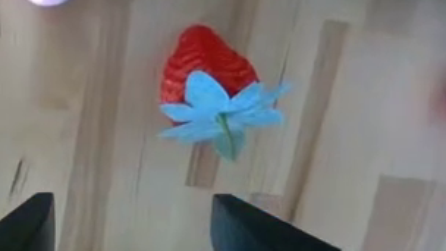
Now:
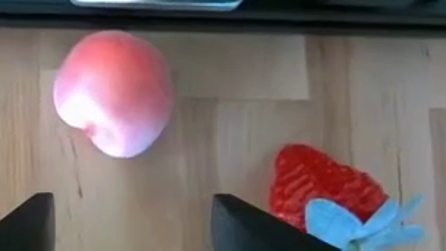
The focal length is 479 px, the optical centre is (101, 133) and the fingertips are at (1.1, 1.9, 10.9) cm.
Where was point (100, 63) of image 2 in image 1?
out of view
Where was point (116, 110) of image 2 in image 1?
out of view
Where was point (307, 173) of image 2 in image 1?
[200, 51]
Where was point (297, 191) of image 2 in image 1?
[187, 64]
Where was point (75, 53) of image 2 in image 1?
out of view
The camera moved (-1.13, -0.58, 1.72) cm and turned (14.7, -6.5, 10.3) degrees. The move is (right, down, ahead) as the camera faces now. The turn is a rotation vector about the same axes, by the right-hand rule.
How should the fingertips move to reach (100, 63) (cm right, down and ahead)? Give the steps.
Match in image 1: out of view, so can't triangulate
Depth ≈ 12.5 cm
Right of the camera = (x − centre x) × depth / focal length = (100 − 101) × 12.5 / 479 = 0.0 cm
Down from the camera = (y − centre y) × depth / focal length = (63 − 133) × 12.5 / 479 = -1.8 cm
Offset = (right, down, depth) − fingertips = (0.0, -1.8, 12.5) − (1.1, 1.9, 10.9) = (-1.1, -3.7, 1.6) cm
Between the fingers? no
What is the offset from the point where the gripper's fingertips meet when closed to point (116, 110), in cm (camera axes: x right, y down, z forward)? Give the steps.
Match in image 1: out of view, so can't triangulate
Depth ≈ 12.6 cm
Right of the camera = (x − centre x) × depth / focal length = (116 − 101) × 12.6 / 479 = 0.4 cm
Down from the camera = (y − centre y) × depth / focal length = (110 − 133) × 12.6 / 479 = -0.6 cm
Offset = (right, down, depth) − fingertips = (0.4, -0.6, 12.6) − (1.1, 1.9, 10.9) = (-0.7, -2.5, 1.7) cm
Between the fingers? no
